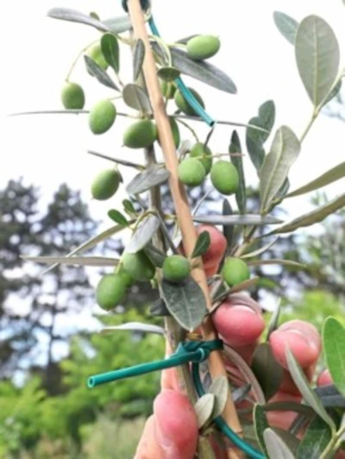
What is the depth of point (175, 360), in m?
0.47
